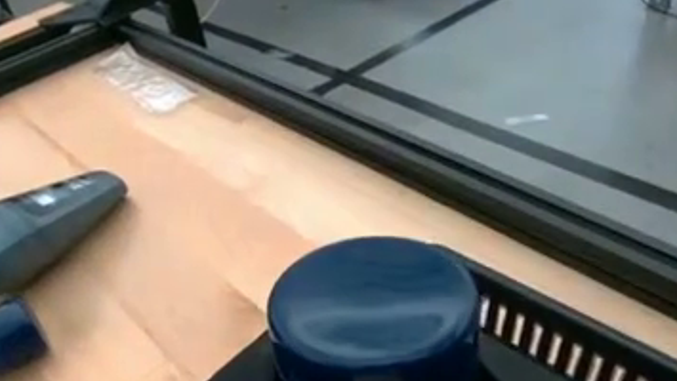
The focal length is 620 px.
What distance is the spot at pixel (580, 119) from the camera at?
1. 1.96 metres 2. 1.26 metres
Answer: 1
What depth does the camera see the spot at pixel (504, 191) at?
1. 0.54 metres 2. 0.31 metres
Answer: 2
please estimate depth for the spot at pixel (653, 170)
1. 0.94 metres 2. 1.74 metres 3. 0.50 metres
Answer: 2
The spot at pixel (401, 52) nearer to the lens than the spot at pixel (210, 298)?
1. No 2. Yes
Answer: 1
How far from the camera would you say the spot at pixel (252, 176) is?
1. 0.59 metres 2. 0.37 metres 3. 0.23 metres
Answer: 2
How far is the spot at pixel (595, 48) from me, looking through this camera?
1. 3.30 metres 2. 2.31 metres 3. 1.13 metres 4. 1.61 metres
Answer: 2
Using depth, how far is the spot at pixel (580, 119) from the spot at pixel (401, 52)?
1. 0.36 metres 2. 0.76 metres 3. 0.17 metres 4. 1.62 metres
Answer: 2
